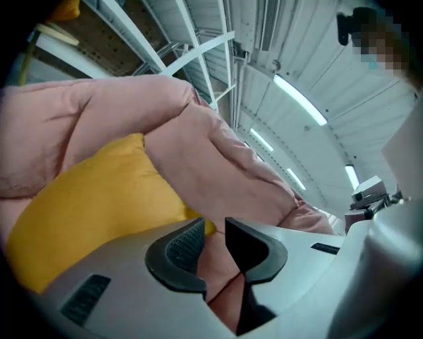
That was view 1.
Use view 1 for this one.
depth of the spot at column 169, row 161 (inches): 7.5
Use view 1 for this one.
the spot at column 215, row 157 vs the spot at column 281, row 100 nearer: spot at column 215, row 157
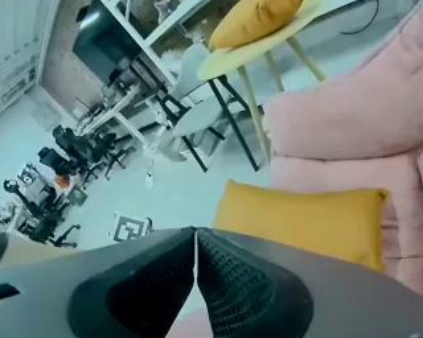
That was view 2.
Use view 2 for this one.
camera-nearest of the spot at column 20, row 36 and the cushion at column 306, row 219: cushion at column 306, row 219
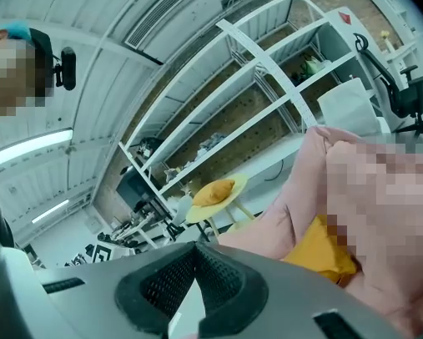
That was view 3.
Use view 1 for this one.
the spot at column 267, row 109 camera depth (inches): 103.8
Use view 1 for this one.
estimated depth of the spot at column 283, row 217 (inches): 7.2
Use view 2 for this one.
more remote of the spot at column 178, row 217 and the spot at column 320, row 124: spot at column 178, row 217
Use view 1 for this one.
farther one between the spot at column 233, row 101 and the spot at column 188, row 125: spot at column 233, row 101
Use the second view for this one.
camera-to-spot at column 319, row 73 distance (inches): 27.4
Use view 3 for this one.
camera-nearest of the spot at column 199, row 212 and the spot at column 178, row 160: spot at column 199, row 212
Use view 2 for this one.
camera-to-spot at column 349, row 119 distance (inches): 14.7
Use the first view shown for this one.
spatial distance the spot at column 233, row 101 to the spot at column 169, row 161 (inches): 152.8
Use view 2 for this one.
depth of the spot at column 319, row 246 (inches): 13.3
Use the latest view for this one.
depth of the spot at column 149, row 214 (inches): 106.9
